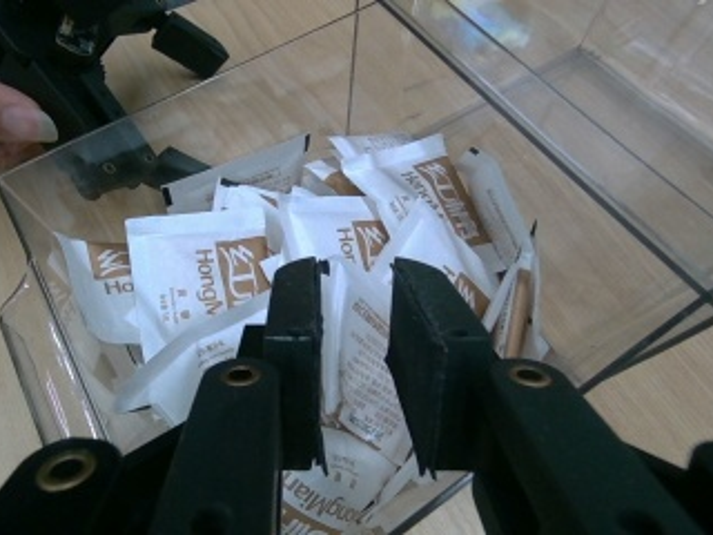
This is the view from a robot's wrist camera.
[request] Compute the depth of the spot at (435, 103) in camera coordinates.
[reply] 18.8 cm.
[request] Compute the depth of the spot at (428, 212) in camera coordinates.
[reply] 18.1 cm.
[request] Compute the depth of the spot at (702, 469) in camera coordinates.
[reply] 6.0 cm.
